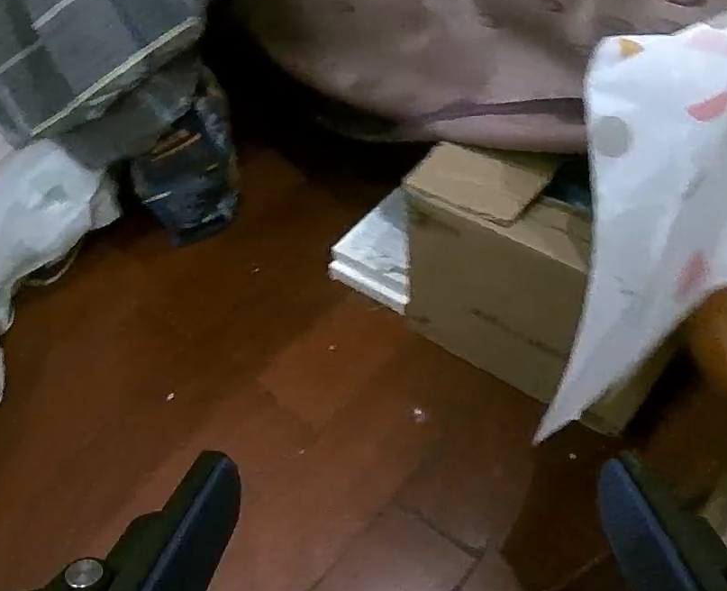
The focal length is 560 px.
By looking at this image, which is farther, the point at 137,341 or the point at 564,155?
the point at 137,341

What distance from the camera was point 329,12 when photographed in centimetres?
63.1

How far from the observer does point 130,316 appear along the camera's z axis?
76.8 cm

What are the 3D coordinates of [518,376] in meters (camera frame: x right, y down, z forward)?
(0.179, 0.094, 0.626)

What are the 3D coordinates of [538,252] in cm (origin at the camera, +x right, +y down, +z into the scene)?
(15.3, -3.8, 47.3)

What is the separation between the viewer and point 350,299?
0.756m

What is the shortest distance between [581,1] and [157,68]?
0.479 metres

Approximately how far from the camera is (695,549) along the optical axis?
0.233ft

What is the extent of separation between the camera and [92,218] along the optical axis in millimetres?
797

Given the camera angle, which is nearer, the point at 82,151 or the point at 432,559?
the point at 432,559

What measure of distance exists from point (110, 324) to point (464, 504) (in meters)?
0.551

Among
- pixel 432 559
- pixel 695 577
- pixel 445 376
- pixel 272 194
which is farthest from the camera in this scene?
pixel 272 194

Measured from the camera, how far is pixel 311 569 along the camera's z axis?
1.748 feet

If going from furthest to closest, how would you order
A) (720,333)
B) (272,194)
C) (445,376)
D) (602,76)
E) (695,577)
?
(272,194) > (445,376) > (602,76) > (720,333) > (695,577)

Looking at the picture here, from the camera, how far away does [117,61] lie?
56.8cm

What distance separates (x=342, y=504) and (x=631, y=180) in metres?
0.435

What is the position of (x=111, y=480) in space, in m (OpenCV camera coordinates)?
(-0.315, 0.223, 0.610)

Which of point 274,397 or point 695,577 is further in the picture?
point 274,397

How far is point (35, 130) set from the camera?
0.685 m

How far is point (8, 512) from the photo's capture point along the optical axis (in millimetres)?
582

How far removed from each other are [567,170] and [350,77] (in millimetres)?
302

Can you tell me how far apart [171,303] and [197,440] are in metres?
0.229

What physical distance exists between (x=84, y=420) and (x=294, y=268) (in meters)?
0.366
